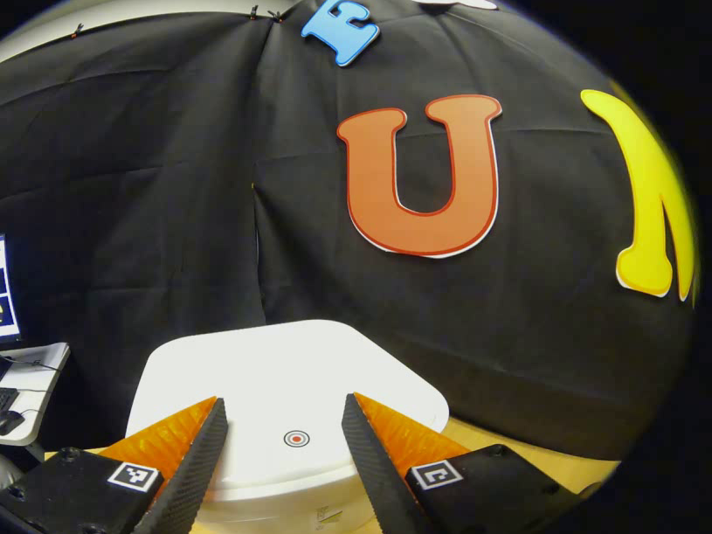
[request] For this image, determine the depth of the cloth wall at <127, 190>. Give it in inches. No need to be exact. Leave out the unit.
[reply] 19
[request] How far is the spot at pixel <362, 286> from where the picture was taken (inches)? No need to be exact. Leave out the unit.
[reply] 20
[request] Which has more distance from the camera: the spot at pixel <432, 306> or the spot at pixel <183, 117>?
[reply] spot at pixel <183, 117>
[request] From where this photo was taken, how far away is the spot at pixel <470, 239> (inches)? No need to be exact. Leave out the unit.
[reply] 15
[request] Estimate the camera's range to the spot at pixel <374, 475>. Give it in inches. No need to be exact. Leave out the unit.
[reply] 3
[request] how far away is the spot at pixel <115, 288> from the camera in this shot
Give it in inches. No need to be exact. Leave out the unit.
[reply] 20
[request] Kindly provide the distance between the cloth wall at <127, 190> and the spot at pixel <115, 288>. Give it in inches. No need to be exact. Leave out the unit.
[reply] 11
